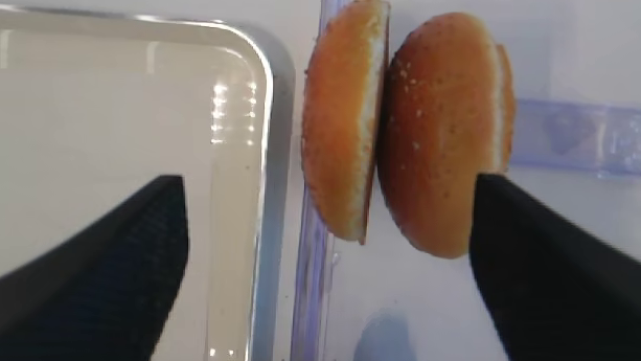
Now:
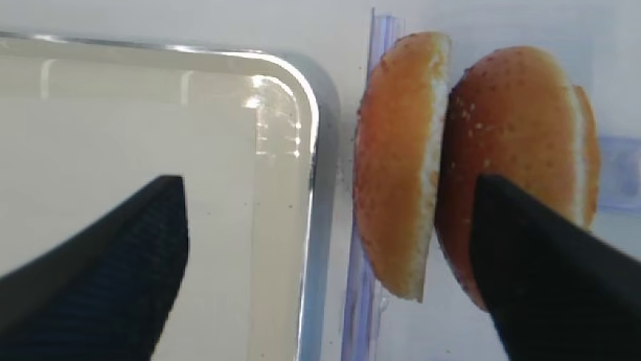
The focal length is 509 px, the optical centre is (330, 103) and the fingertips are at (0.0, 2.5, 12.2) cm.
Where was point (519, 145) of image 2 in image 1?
[445, 96]
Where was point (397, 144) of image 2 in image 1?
[337, 96]
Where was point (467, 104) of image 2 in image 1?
[405, 63]
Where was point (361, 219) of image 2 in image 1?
[307, 167]
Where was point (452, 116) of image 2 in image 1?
[392, 76]
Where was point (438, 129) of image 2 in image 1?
[375, 81]
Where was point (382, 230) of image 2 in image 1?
[325, 175]
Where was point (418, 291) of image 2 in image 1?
[360, 232]
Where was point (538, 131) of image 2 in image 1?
[462, 83]
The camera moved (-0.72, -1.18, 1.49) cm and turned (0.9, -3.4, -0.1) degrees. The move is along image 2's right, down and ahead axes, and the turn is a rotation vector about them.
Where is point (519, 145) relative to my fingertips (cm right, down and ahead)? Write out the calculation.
In image 1: (445, 96)
Lens distortion: small
With the camera's turn undone = (445, 96) rotated by (-0.9, 3.4, 0.1) degrees = (477, 104)
Parallax in x = 477 - 519 = -42 px
Pixels from centre = 477 - 330 = 147 px
Depth = (focal length * move right - pixels from centre * move ahead) / parallax = (509 * (-0.72) - 147 * 1.49) / (-42) = (-366.48 - 219.03) / (-42) = -585.51 / (-42) = 13.9 cm
Right of the camera = (x - centre x) * depth / focal length = (519 - 330) * 13.9 / 509 = 5.2 cm
Down from the camera = (y - centre y) * depth / focal length = (145 - 103) * 13.9 / 509 = 1.1 cm
From the fingertips = (right, down, depth) - fingertips = (5.2, 1.1, 13.9) - (0.0, 2.5, 12.2) = (5.2, -1.4, 1.7) cm
Between the fingers? no
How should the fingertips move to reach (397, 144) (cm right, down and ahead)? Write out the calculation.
In image 1: (337, 96)
Lens distortion: small
With the camera's turn undone = (337, 96) rotated by (-0.9, 3.4, 0.1) degrees = (367, 104)
Parallax in y = 104 - 144 = -40 px
Pixels from centre = 104 - 103 = 1 px
Depth = (focal length * move down - pixels from centre * move ahead) / parallax = (509 * (-1.18) - 1 * 1.49) / (-40) = (-600.62 - 1.49) / (-40) = -602.11 / (-40) = 15.1 cm
Right of the camera = (x - centre x) * depth / focal length = (397 - 330) * 15.1 / 509 = 2.0 cm
Down from the camera = (y - centre y) * depth / focal length = (144 - 103) * 15.1 / 509 = 1.2 cm
From the fingertips = (right, down, depth) - fingertips = (2.0, 1.2, 15.1) - (0.0, 2.5, 12.2) = (2.0, -1.3, 2.9) cm
Between the fingers? no
